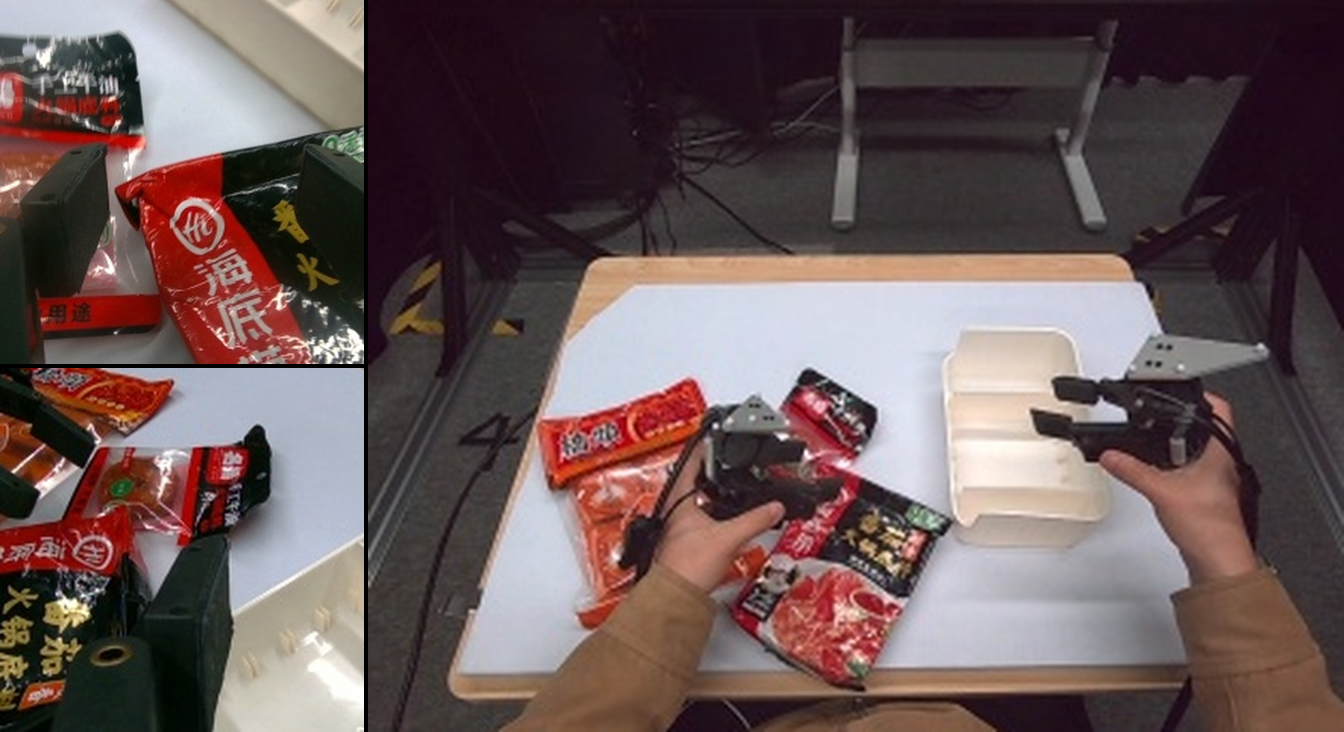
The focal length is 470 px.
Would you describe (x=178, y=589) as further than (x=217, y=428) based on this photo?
No

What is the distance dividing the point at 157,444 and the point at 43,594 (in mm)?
193

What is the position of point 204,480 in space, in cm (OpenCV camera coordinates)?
(1.9, -5.4, 36.4)

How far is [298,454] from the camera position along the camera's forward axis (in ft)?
1.27

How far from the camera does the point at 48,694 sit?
25.6 cm

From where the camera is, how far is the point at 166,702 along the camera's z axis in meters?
0.07

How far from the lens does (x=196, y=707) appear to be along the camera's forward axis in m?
0.07

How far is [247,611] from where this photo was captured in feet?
0.75

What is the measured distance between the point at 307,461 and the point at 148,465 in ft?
0.42

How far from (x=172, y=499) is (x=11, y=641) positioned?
0.14 m

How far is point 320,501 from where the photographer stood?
0.34 meters

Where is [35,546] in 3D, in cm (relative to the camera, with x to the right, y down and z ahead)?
(-8.9, -0.2, 32.0)

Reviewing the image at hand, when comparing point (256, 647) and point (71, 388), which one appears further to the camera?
point (71, 388)

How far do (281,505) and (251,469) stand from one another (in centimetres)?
3.8

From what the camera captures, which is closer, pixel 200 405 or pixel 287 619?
pixel 287 619

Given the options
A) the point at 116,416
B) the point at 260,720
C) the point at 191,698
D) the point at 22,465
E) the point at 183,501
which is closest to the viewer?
the point at 191,698

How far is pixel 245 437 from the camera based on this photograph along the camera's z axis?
0.39 metres

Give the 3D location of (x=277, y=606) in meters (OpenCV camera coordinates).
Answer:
(0.050, 0.029, 0.238)

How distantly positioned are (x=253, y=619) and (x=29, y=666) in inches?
4.76

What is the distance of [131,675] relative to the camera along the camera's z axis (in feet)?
0.21

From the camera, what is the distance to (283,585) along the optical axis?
232 mm

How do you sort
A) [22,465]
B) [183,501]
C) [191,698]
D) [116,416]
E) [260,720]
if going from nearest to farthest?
[191,698]
[260,720]
[183,501]
[22,465]
[116,416]

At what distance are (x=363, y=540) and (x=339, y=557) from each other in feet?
0.06
